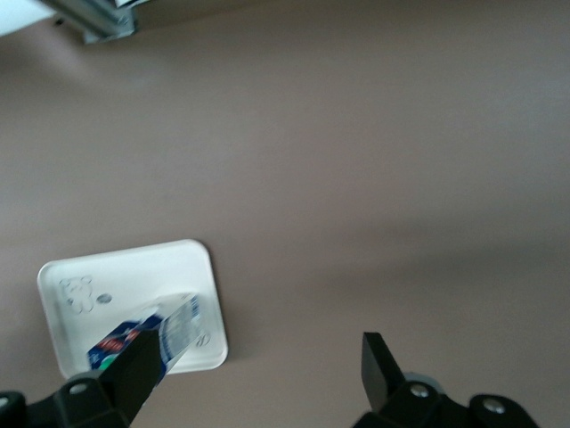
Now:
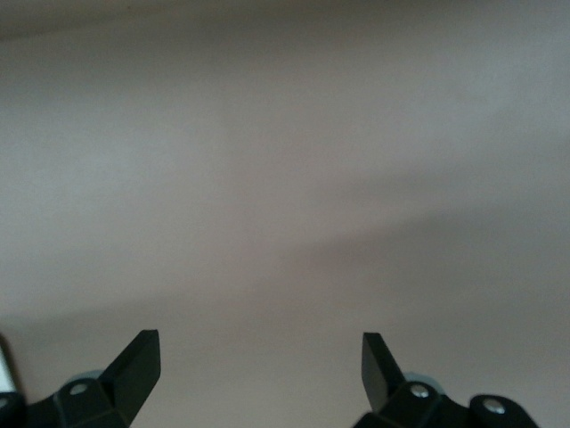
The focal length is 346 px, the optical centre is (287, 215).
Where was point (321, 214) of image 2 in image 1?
[487, 151]
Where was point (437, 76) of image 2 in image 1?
out of view
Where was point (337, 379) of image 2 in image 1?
[492, 308]
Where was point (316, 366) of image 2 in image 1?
[473, 293]
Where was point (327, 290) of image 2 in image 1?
[488, 222]
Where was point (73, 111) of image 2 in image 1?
[281, 61]
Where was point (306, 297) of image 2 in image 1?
[468, 227]
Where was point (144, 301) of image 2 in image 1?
[324, 224]
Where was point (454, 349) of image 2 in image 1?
out of view
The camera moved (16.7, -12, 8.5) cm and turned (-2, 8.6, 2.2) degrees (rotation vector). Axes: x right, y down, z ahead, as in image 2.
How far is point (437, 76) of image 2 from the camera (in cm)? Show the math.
Same point in image 1: out of view, so can't triangulate
Estimated depth ≈ 43.1 cm
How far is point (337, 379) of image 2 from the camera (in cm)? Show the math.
Same point in image 1: (492, 308)
Lens distortion: small
Without the rotation = (492, 308) rotated by (2, -8.6, -2.2) degrees = (429, 283)
Disparity in y = 283 − 379 = -96 px
Pixels from centre = 283 − 215 = 68 px
Depth = (focal length × move down − pixels from centre × move ahead) / disparity = (346 × (-12) − 68 × 8.5) / (-96) = (-4152 − 578) / (-96) = -4730 / (-96) = 49.3 cm
